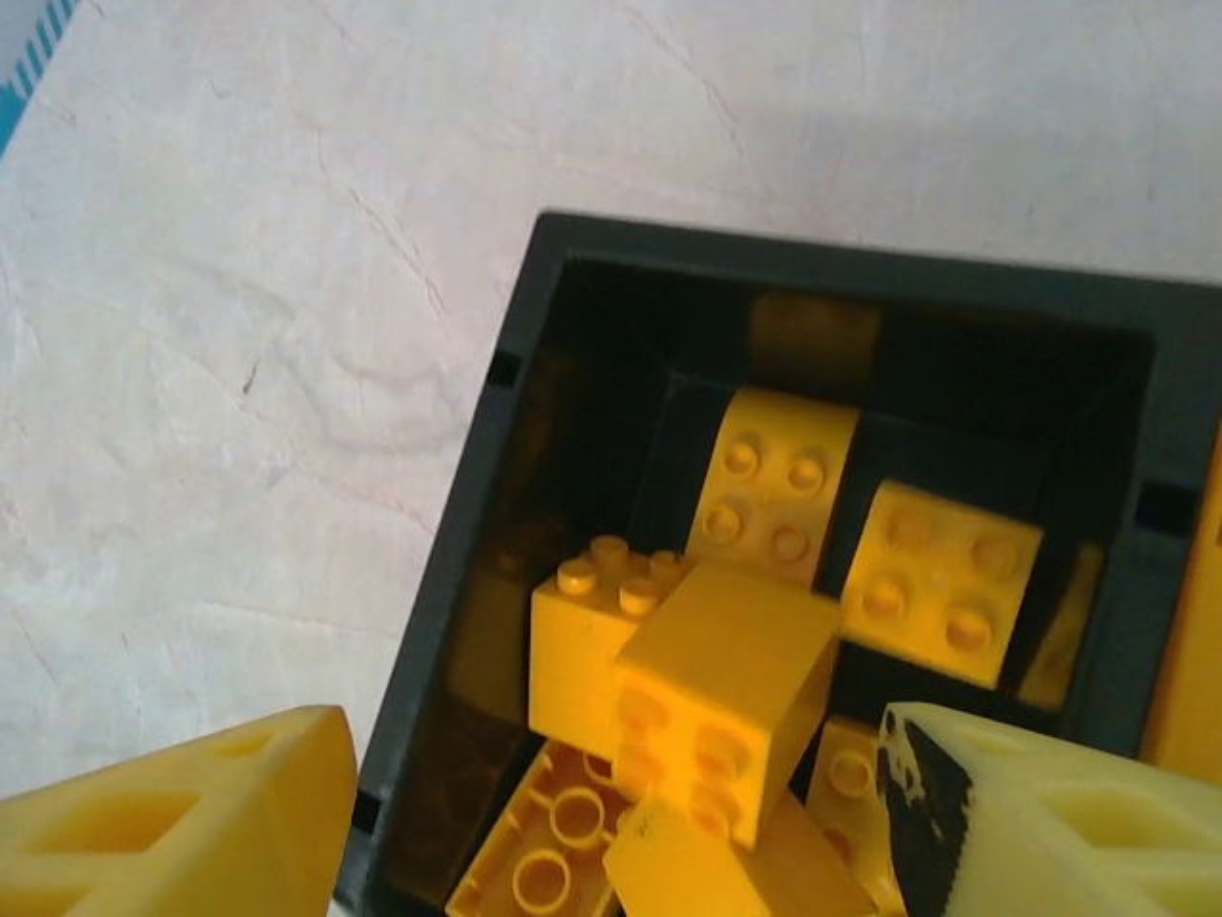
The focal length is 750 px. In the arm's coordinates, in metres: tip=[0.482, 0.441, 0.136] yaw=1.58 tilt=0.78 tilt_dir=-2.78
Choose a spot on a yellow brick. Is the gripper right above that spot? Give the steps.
Yellow brick: pixel (722, 677)
Where the gripper would land: (694, 718)
Offset right in the picture ≈ 0.004 m
Offset up in the picture ≈ 0.007 m
Picture right, in the arm's axes = (cos(yaw), sin(yaw)) = (cos(1.58), sin(1.58)) = (-0.009, 1.000)
Picture up, in the arm's axes = (-sin(yaw), cos(yaw)) = (-1.000, -0.009)
Move = offset right × picture right + offset up × picture up = 0.004 × (-0.009, 1.000) + 0.007 × (-1.000, -0.009) = (-0.007, 0.004) m
Goal = tip + move = (0.482, 0.441) + (-0.007, 0.004) = (0.475, 0.445) m
Length of the move = √((-0.007)² + 0.004²) = 0.008 m
Lined up (within 0.02 m)? 0.008 < 0.02, so yes
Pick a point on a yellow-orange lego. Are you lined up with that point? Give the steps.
Yellow-orange lego: pixel (940, 572)
Where the gripper would land: (694, 718)
Offset right in the picture ≈ 0.045 m
Offset up in the picture ≈ 0.027 m
Picture right, in the arm's axes = (cos(yaw), sin(yaw)) = (cos(1.58), sin(1.58)) = (-0.009, 1.000)
Picture up, in the arm's axes = (-sin(yaw), cos(yaw)) = (-1.000, -0.009)
Move = offset right × picture right + offset up × picture up = 0.045 × (-0.009, 1.000) + 0.027 × (-1.000, -0.009) = (-0.027, 0.045) m
Goal = tip + move = (0.482, 0.441) + (-0.027, 0.045) = (0.455, 0.486) m
Length of the move = √((-0.027)² + 0.045²) = 0.052 m
Lined up (within 0.02 m)? 0.052 ≥ 0.02, so no
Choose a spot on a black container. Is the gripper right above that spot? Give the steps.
Black container: pixel (1051, 400)
Where the gripper would land: (694, 718)
Offset right in the picture ≈ 0.070 m
Offset up in the picture ≈ 0.059 m
Picture right, in the arm's axes = (cos(yaw), sin(yaw)) = (cos(1.58), sin(1.58)) = (-0.009, 1.000)
Picture up, in the arm's axes = (-sin(yaw), cos(yaw)) = (-1.000, -0.009)
Move = offset right × picture right + offset up × picture up = 0.070 × (-0.009, 1.000) + 0.059 × (-1.000, -0.009) = (-0.060, 0.069) m
Goal = tip + move = (0.482, 0.441) + (-0.060, 0.069) = (0.422, 0.510) m
Length of the move = √((-0.060)² + 0.069²) = 0.091 m
Lined up (within 0.02 m)? 0.091 ≥ 0.02, so no
